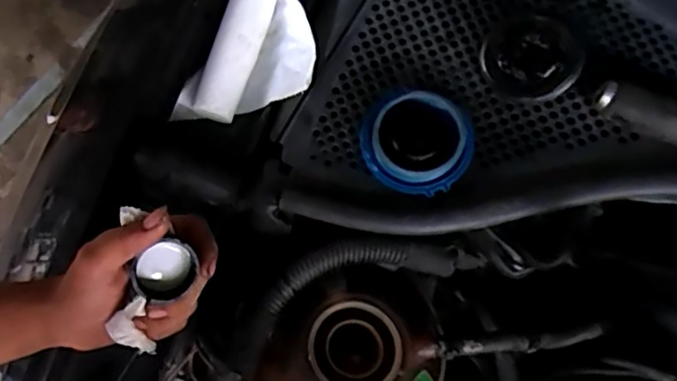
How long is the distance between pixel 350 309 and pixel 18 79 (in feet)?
4.032

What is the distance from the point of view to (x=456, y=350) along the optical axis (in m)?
0.492

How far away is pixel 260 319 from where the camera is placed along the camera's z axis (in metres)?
0.473

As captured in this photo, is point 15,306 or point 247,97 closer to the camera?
point 15,306

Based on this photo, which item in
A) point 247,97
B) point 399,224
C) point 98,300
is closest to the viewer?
point 98,300

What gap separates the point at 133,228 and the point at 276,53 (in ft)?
0.726

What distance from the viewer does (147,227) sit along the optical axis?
1.220ft

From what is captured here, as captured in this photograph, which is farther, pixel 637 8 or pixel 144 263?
pixel 637 8

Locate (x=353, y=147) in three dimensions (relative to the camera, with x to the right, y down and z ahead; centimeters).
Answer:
(0.9, -3.3, 48.8)

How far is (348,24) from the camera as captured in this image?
1.634 ft

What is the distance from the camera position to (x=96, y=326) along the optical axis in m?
0.394

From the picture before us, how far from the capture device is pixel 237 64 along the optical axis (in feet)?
1.663

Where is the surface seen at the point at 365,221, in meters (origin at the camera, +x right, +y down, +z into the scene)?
(0.017, 0.023, 0.467)

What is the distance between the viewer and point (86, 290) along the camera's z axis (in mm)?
372

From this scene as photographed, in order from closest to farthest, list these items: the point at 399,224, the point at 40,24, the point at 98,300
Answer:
the point at 98,300 → the point at 399,224 → the point at 40,24

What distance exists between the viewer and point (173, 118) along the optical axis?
1.728 ft

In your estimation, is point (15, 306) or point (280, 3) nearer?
point (15, 306)

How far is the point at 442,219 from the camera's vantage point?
1.514 feet

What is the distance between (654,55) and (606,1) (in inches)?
2.03

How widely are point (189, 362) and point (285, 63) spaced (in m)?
0.258

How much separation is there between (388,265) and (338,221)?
0.204 ft

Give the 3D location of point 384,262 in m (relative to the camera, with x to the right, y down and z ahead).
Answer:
(0.032, 0.055, 0.497)

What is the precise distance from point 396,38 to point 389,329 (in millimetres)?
223
